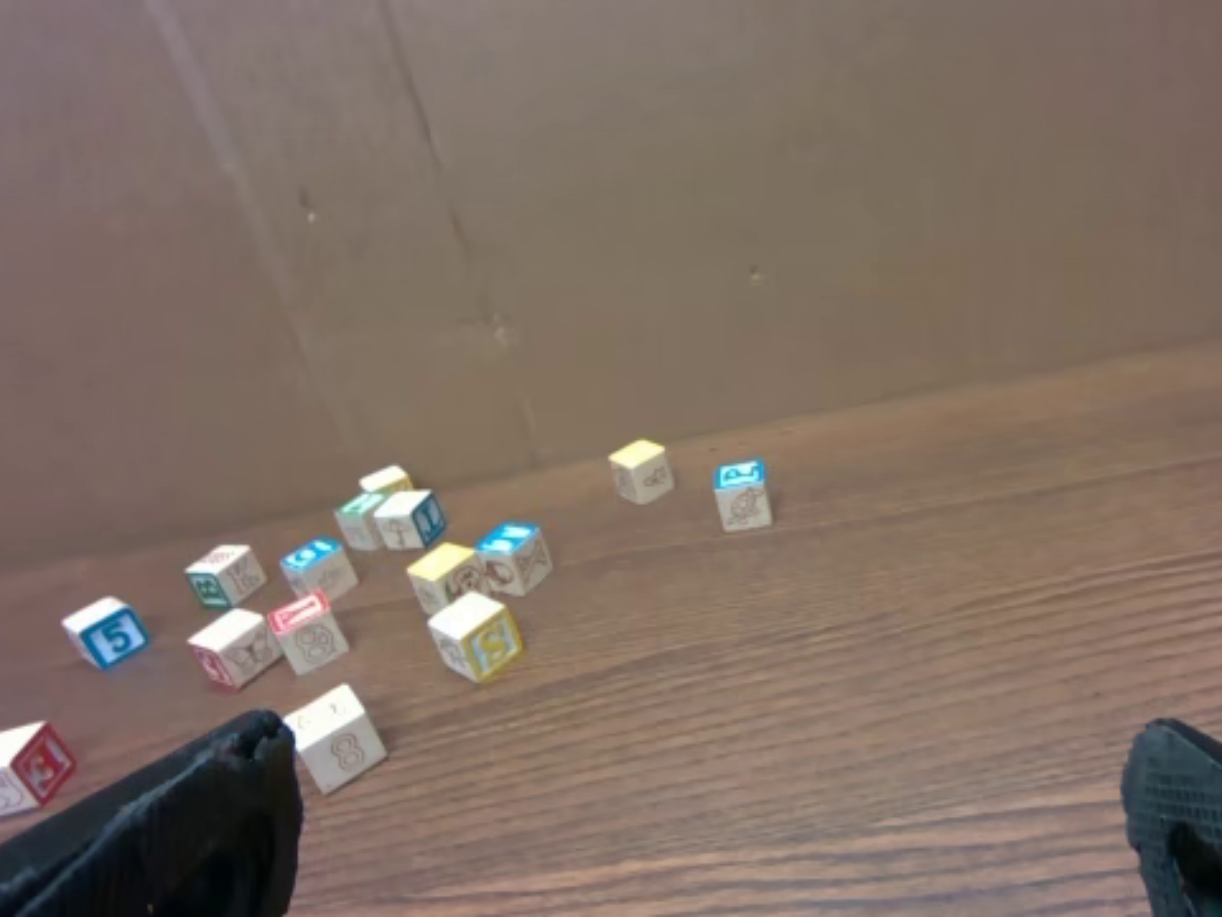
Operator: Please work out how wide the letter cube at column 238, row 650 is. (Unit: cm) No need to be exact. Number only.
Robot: 4
